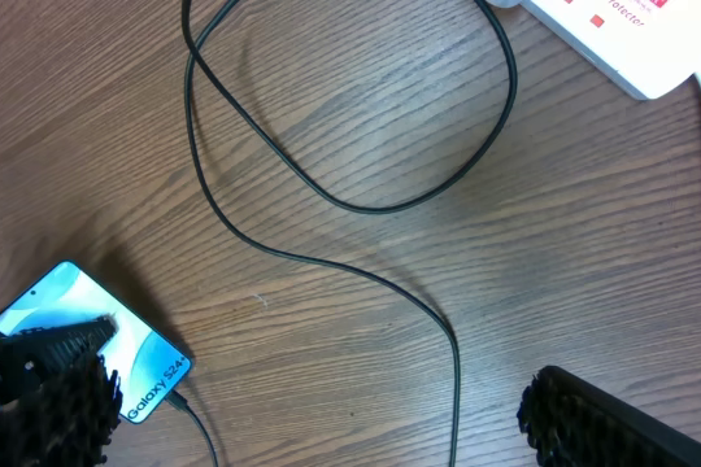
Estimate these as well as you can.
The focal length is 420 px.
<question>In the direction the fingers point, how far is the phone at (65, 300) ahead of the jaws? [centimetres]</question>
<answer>~22.8 centimetres</answer>
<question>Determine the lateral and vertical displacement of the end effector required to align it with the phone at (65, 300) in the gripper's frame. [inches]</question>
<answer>Left: 9.0 inches, then down: 5.2 inches</answer>
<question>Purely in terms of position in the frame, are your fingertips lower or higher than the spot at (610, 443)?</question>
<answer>Higher</answer>
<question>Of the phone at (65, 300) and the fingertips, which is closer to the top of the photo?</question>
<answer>The phone at (65, 300)</answer>
